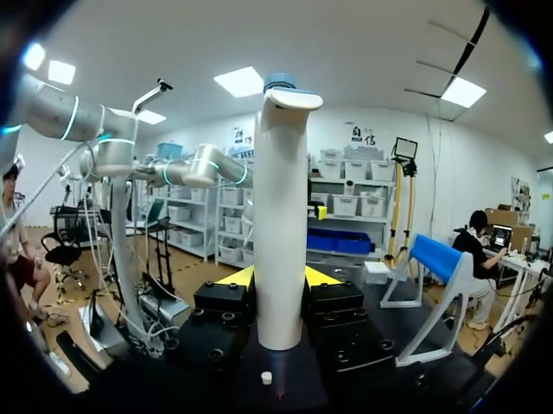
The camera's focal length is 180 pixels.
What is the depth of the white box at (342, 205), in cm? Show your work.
Actual size ≈ 25.5 cm
Edge pixels: (333, 205), (356, 205)
Apparent size = 356 - 333 = 23 px
Depth = focal length × actual size / apparent size = 180 × 25.5 / 23 = 199.6 cm
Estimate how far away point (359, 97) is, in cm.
215.8
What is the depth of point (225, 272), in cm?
235.5
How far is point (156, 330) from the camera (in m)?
0.692
